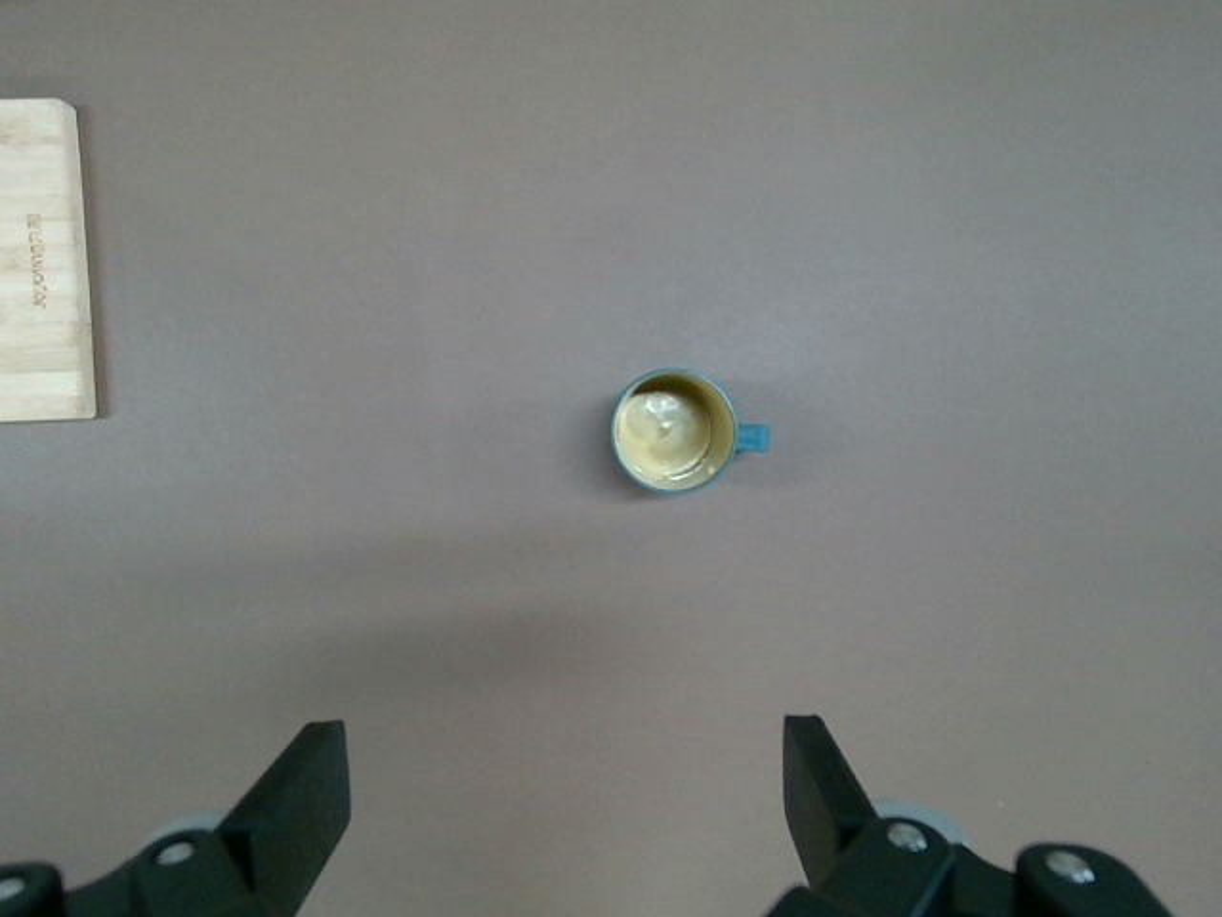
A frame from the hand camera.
Operator: Determine the physical width of the cup located at <676, 430>. Measure in millimeters.
Robot: 92 millimetres
